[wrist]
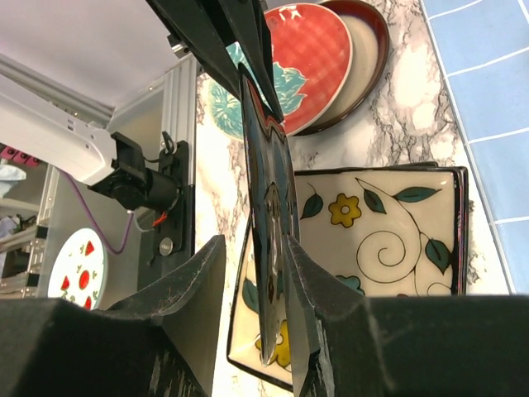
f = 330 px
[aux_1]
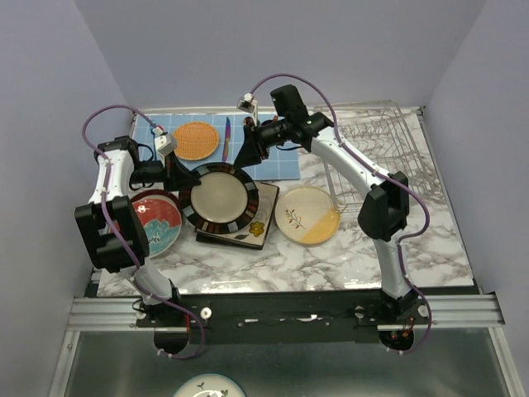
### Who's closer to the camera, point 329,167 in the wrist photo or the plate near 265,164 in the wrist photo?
the plate near 265,164 in the wrist photo

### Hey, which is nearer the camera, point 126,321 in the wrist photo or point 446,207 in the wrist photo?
point 126,321 in the wrist photo

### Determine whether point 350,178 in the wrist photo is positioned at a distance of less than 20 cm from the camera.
no

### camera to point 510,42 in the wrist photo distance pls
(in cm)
32.4 cm

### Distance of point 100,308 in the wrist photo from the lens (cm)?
59.4 cm

